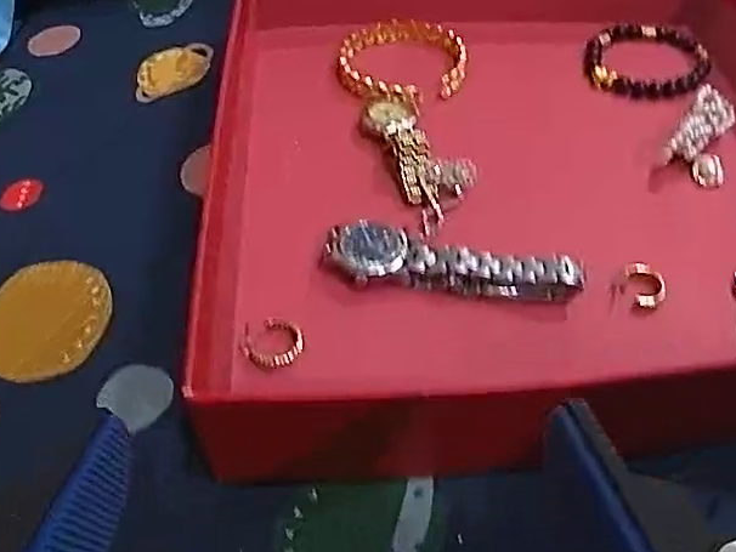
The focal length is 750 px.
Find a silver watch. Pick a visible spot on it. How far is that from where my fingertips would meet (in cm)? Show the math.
Where the fingertips would meet: at (330, 409), depth ~ 13.1 cm
Silver watch: at (368, 251), depth ~ 24.6 cm
Ahead = object depth - fingertip depth = 24.6 - 13.1 = 11.5 cm
Right of the fingertips ~ 1.2 cm
Down from the fingertips ~ -2.3 cm
Distance = sqrt(ahead**2 + right**2 + down**2) = sqrt(11.5**2 + 1.2**2 + (-2.3)**2) = 11.8 cm
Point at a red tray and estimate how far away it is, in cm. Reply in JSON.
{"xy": [287, 153], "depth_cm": 29.5}
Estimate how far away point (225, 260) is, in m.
0.229
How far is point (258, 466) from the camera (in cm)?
19.0
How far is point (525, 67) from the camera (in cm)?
33.4
